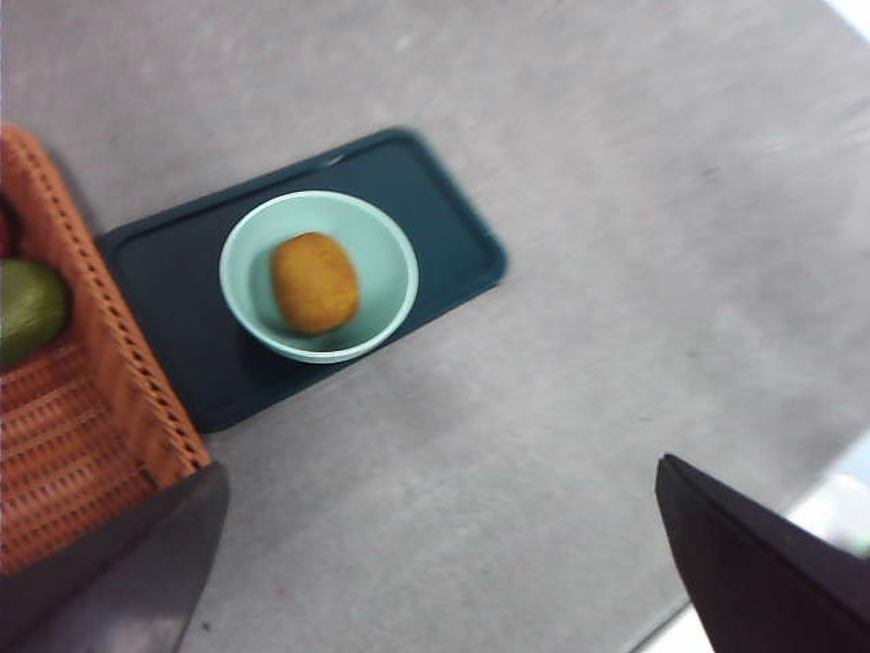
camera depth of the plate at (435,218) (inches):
19.6
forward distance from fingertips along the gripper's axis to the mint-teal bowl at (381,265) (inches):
12.5
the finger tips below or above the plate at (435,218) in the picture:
below
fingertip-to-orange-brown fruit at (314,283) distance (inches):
11.6
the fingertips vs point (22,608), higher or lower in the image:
higher
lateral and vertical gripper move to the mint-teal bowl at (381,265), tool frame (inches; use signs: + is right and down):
-1.8, 1.6
